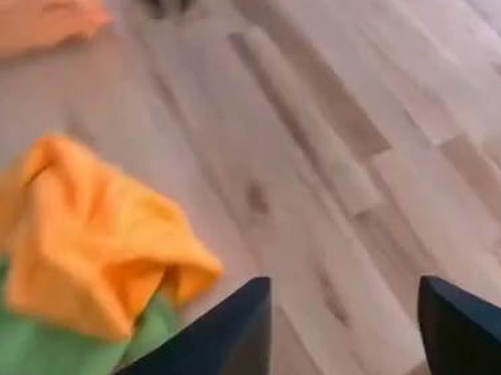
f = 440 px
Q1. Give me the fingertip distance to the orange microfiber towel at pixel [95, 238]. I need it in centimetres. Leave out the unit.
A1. 25.8

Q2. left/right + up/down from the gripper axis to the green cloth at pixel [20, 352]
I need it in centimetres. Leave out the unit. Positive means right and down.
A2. -21.5, 14.0

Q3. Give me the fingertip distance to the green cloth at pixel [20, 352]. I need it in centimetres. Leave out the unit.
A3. 30.2

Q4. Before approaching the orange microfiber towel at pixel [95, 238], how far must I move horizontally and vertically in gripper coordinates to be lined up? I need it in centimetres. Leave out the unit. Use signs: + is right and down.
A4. -16.3, 6.5

